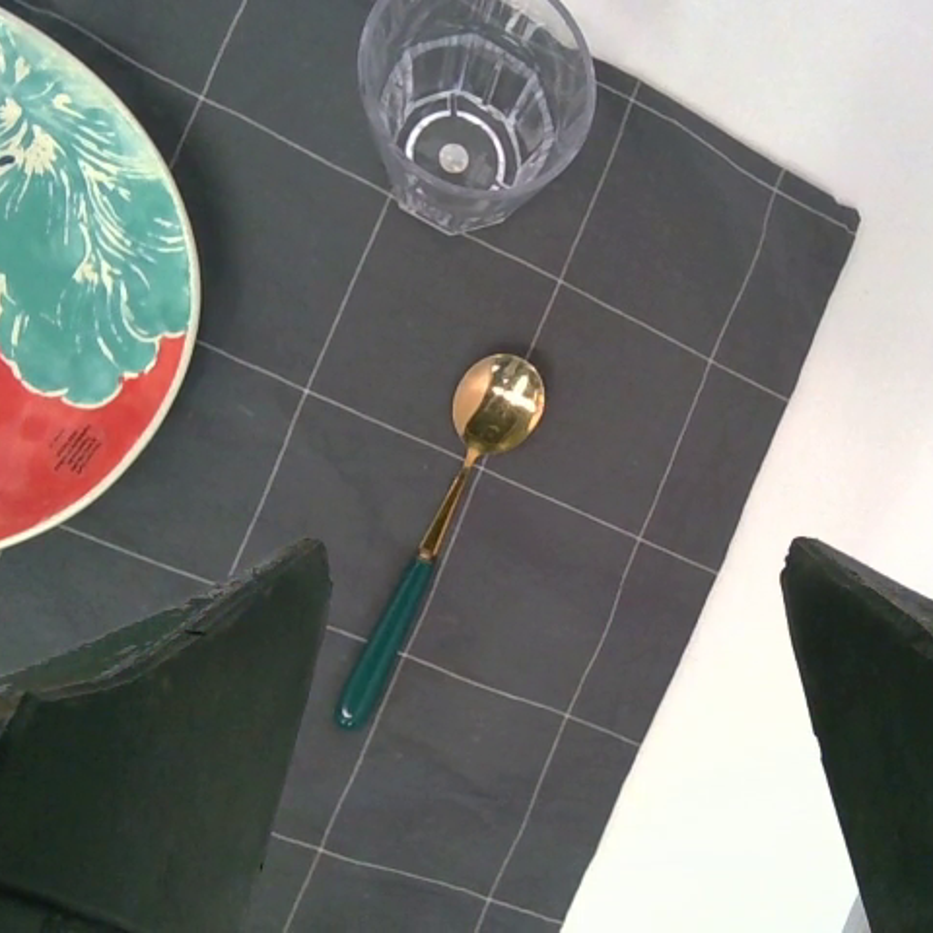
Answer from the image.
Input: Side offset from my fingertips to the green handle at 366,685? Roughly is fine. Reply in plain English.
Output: Lining my fingers up with the green handle at 366,685 takes a sideways move of 0.09 m left.
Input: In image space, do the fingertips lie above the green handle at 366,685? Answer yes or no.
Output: Yes.
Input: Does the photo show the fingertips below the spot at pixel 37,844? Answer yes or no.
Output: No.
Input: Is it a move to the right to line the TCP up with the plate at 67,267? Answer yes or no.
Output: no
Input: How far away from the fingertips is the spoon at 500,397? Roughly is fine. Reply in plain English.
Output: The gap from the gripper tips to the spoon at 500,397 is around 0.20 m.
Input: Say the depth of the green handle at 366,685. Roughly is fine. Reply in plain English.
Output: Measured from the camera, the green handle at 366,685 is 0.35 m away.
